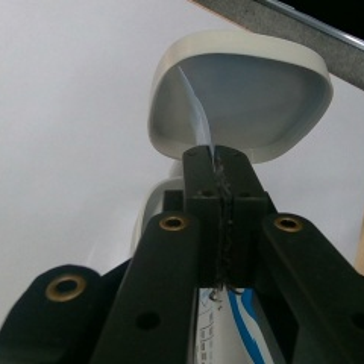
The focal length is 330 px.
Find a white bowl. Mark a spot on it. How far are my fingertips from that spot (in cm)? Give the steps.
Where the fingertips would meet: pixel (219, 187), depth ≈ 11.2 cm
White bowl: pixel (240, 94), depth ≈ 14.1 cm
Forward = object depth − fingertip depth = 14.1 − 11.2 = 2.9 cm
Right of the fingertips ≈ 1.2 cm
Down from the fingertips ≈ -3.9 cm
Total distance = √(forward² + right² + down²) = √(2.9² + 1.2² + (-3.9)²) = 5.0 cm
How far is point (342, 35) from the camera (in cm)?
133.1
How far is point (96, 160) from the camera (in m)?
0.280
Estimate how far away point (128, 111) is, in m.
0.306
